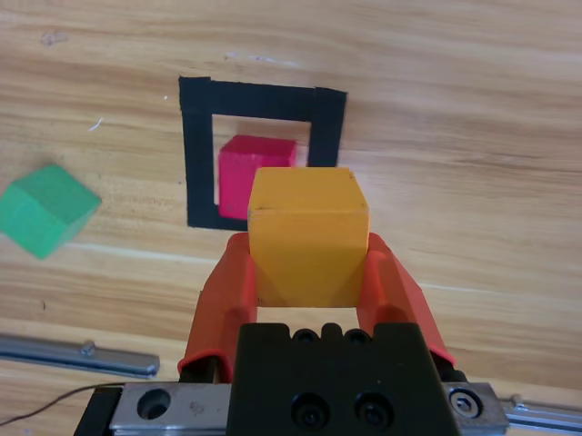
### Checking: how far is point (516,363) from the yellow block @ (308,232)?
A) 173 mm
B) 444 mm
C) 108 mm
D) 277 mm
D)

### Checking: how far is point (467,99) from point (546,113)?
A) 29 mm
B) 46 mm
B)

### Checking: how far is point (494,16) from point (405,97)?
A) 431 mm
B) 58 mm
C) 113 mm
D) 221 mm
B)

### Checking: how far is point (119,14) from point (425,319)?
A) 226 mm
B) 135 mm
C) 48 mm
D) 80 mm
A)

### distance from camera to point (467,99)?
A) 698 mm
B) 206 mm
C) 379 mm
B)

